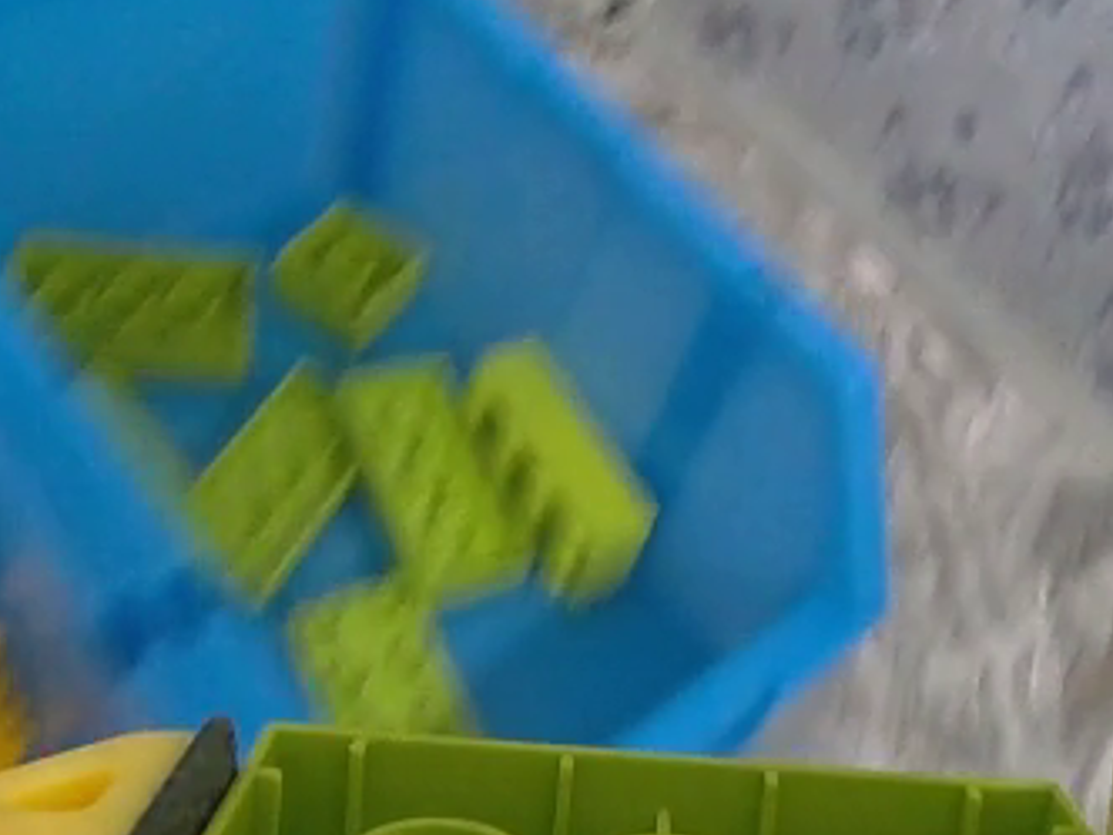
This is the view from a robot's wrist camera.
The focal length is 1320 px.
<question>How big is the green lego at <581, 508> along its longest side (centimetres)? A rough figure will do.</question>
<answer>I'd say 7 cm.</answer>
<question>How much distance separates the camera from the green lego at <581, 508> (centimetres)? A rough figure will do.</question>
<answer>It's about 34 cm away.</answer>
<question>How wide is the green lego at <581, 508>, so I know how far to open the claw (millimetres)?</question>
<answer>About 30 mm, judging by the image.</answer>
